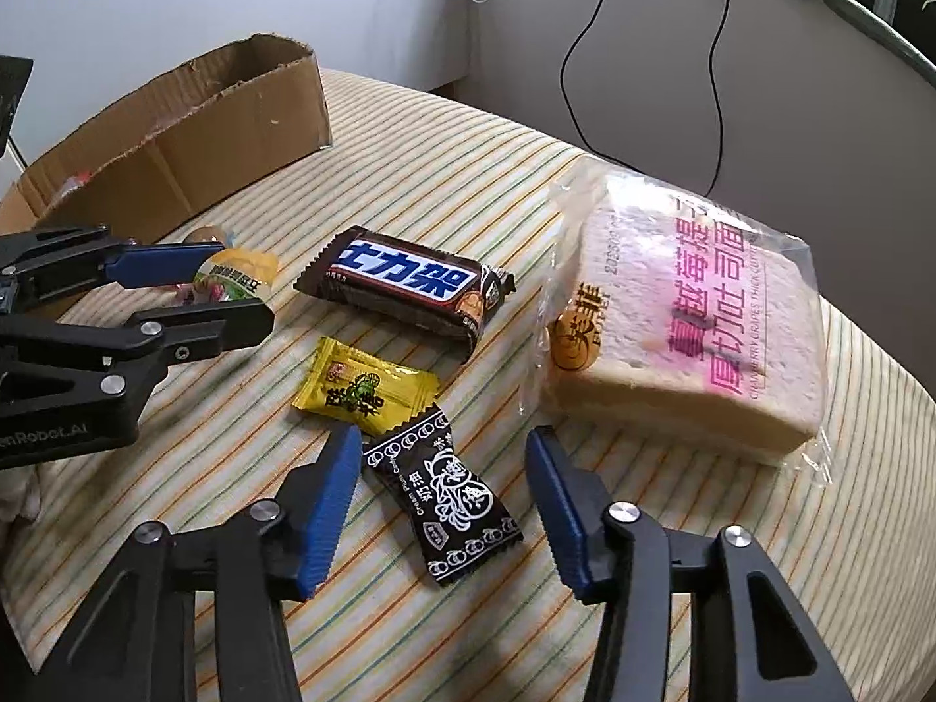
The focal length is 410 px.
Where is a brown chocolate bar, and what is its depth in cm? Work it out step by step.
Location: (407, 287)
Opposite edges: (392, 317), (421, 245)
Span in the image = sqrt((421 - 392)**2 + (317 - 245)**2) = 78 px
Physical span ~ 2.8 cm
Distance from the camera = focal length * physical span / span in the image = 410 * 2.8 / 78 = 14.7 cm
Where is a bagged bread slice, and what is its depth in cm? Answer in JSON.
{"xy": [693, 310], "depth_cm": 10.7}
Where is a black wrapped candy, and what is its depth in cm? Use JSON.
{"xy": [443, 503], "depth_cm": 10.7}
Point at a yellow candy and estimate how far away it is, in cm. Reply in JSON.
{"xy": [364, 391], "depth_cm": 12.9}
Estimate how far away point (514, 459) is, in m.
0.122
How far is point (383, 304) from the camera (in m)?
0.144
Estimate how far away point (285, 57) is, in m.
0.230
